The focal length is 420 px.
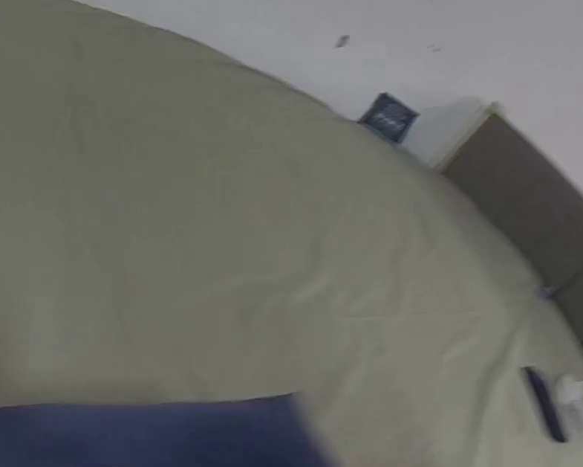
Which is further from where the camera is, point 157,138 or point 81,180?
point 157,138

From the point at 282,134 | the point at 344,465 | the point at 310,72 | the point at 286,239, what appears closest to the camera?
the point at 344,465

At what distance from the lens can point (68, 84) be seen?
46.8 centimetres

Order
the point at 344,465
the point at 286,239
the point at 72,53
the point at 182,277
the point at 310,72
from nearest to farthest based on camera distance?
the point at 344,465, the point at 182,277, the point at 286,239, the point at 72,53, the point at 310,72

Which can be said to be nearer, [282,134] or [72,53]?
[72,53]

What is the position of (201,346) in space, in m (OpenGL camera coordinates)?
(-0.068, -0.083, -0.302)

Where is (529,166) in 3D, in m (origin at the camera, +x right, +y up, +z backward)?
(0.736, 0.231, -1.177)

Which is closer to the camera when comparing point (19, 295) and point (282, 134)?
point (19, 295)

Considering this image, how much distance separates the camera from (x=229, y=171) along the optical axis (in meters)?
0.530

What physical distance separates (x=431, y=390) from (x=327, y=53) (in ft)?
3.255

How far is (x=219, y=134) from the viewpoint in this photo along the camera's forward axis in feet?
1.964

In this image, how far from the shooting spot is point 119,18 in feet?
2.600

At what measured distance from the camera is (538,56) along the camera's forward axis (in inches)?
52.29

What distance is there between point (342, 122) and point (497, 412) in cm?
83.1

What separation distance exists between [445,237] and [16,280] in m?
0.808

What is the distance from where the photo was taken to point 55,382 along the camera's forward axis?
0.705ft

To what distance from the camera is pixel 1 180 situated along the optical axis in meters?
0.299

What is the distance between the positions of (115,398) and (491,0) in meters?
1.451

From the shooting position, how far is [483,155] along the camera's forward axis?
4.357 ft

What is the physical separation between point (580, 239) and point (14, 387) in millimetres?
1239

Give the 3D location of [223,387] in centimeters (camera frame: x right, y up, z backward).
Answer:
(-4.9, -11.0, -28.7)

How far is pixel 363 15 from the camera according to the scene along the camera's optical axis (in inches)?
43.02

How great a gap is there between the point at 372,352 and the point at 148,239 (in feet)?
0.828
